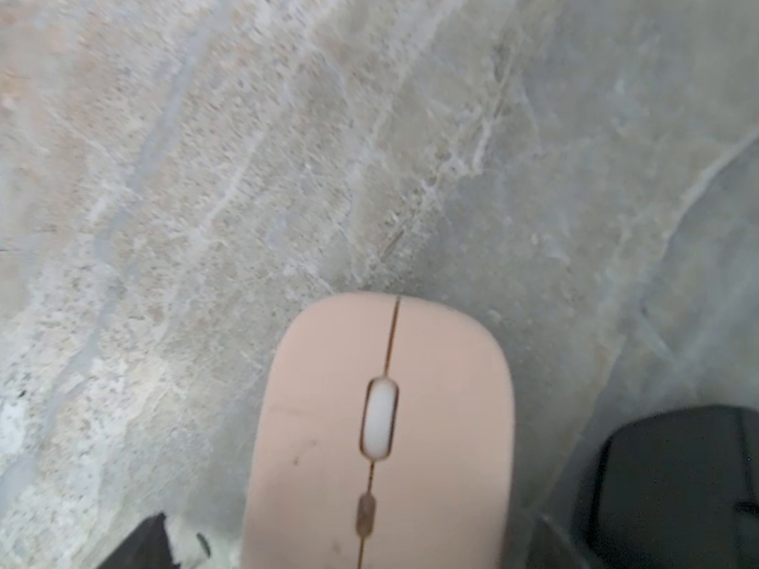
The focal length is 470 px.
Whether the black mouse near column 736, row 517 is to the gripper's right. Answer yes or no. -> Yes.
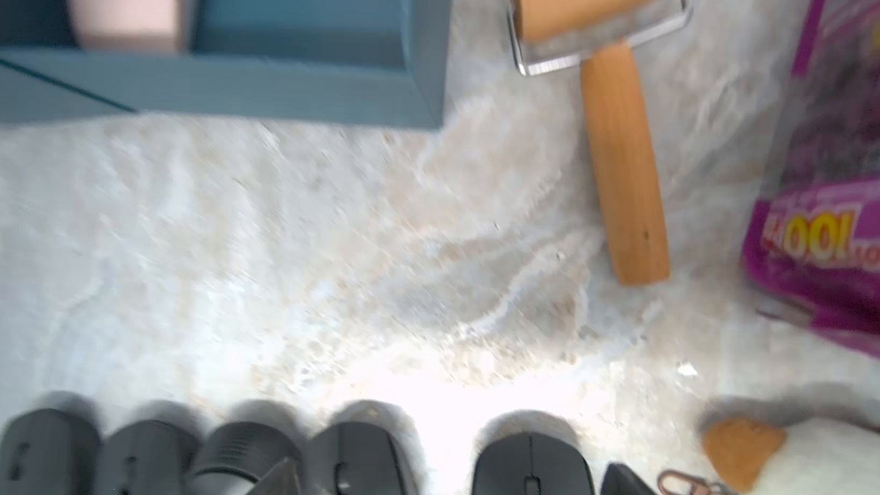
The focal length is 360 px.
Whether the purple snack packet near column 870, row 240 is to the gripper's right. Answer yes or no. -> Yes.
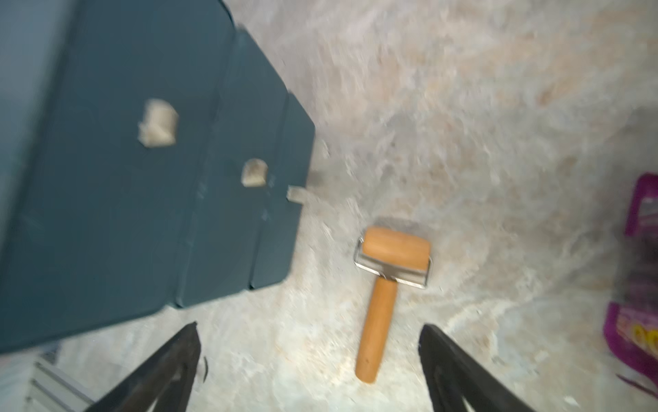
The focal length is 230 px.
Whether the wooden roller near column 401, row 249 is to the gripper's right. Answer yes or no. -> Yes.
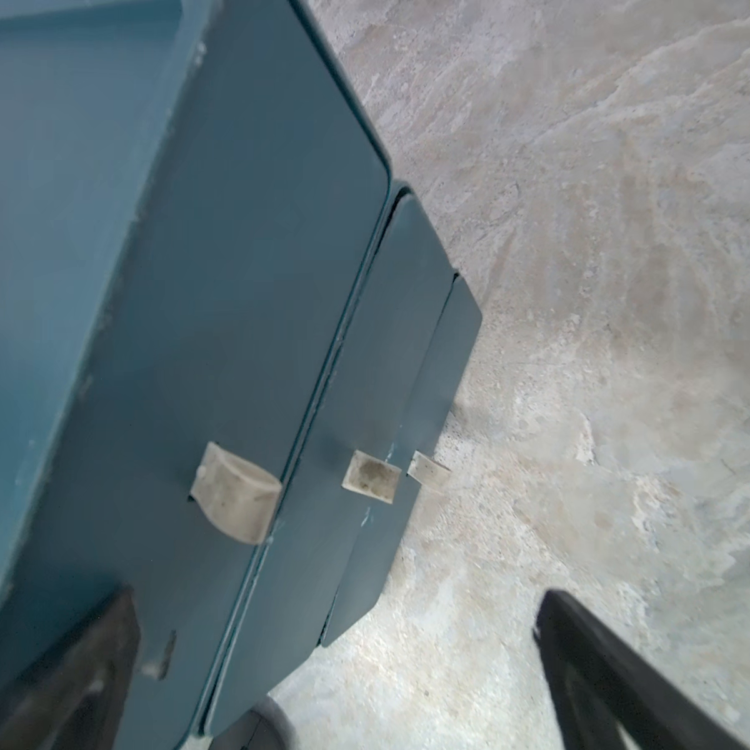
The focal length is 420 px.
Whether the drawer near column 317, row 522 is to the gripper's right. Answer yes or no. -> No.
